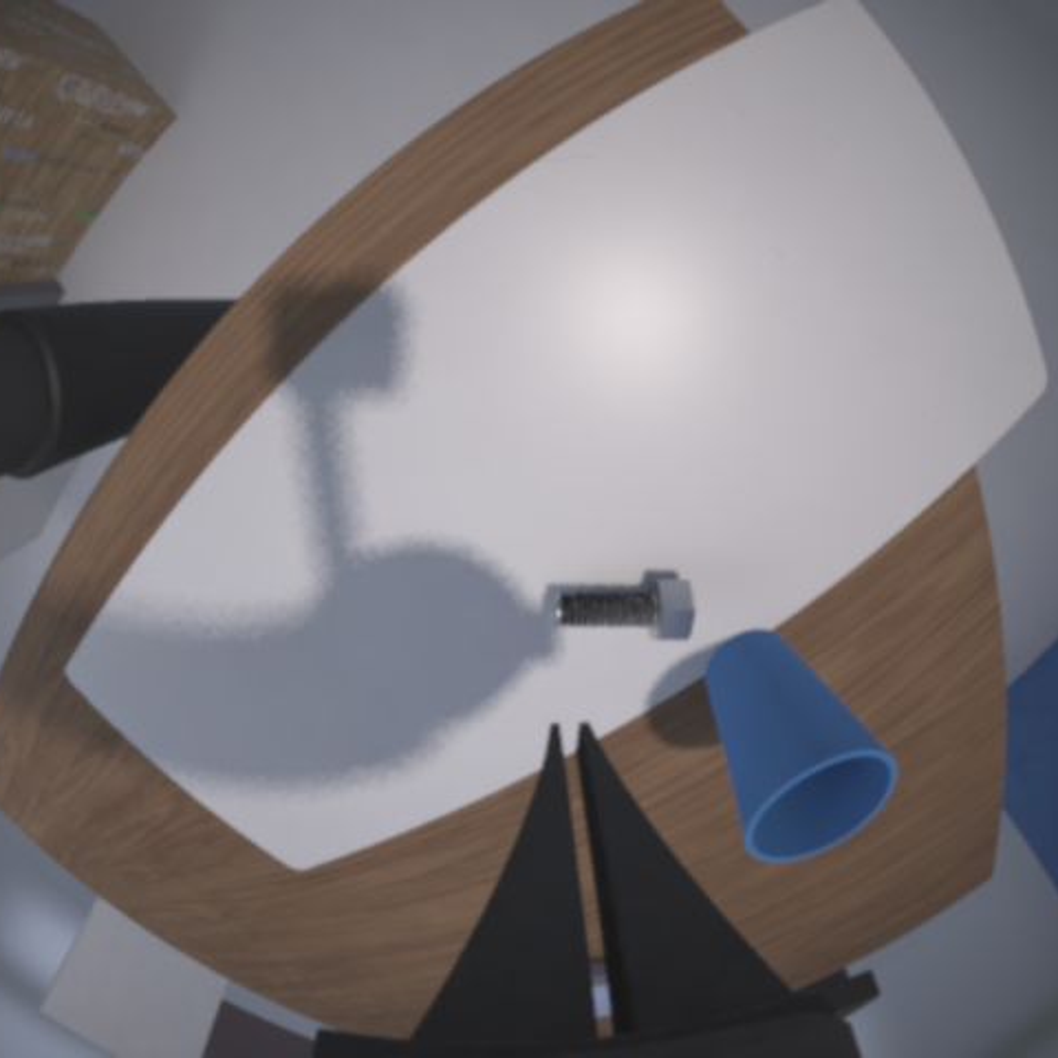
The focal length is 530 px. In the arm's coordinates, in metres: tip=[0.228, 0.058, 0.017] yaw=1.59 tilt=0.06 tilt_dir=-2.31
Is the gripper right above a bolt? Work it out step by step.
Bolt: pixel (633, 609)
Spot straight below the gripper: (549, 562)
Offset right in the image ≈ 0.034 m
Offset up in the image ≈ -0.012 m
Image right, in the arm's axes = (cos(yaw), sin(yaw)) = (cos(1.59), sin(1.59)) = (-0.019, 1.000)
Image up, in the arm's axes = (-sin(yaw), cos(yaw)) = (-1.000, -0.019)
Move = offset right × image right + offset up × image up = 0.034 × (-0.019, 1.000) + (-0.012) × (-1.000, -0.019) = (0.011, 0.034) m
New position = tip + move = (0.228, 0.058) + (0.011, 0.034) = (0.239, 0.092) m
Length of the move = √(0.011² + 0.034²) = 0.036 m
Lined up (within 0.02 m)? 0.036 ≥ 0.02, so no
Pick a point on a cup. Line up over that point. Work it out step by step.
Cup: pixel (790, 743)
Spot straight below the gripper: (549, 562)
Offset right in the image ≈ 0.085 m
Offset up in the image ≈ -0.033 m
Image right, in the arm's axes = (cos(yaw), sin(yaw)) = (cos(1.59), sin(1.59)) = (-0.019, 1.000)
Image up, in the arm's axes = (-sin(yaw), cos(yaw)) = (-1.000, -0.019)
Move = offset right × image right + offset up × image up = 0.085 × (-0.019, 1.000) + (-0.033) × (-1.000, -0.019) = (0.031, 0.086) m
New position = tip + move = (0.228, 0.058) + (0.031, 0.086) = (0.259, 0.144) m
Length of the move = √(0.031² + 0.086²) = 0.091 m
Lined up before moving (within 0.02 m)? 0.091 ≥ 0.02, so no
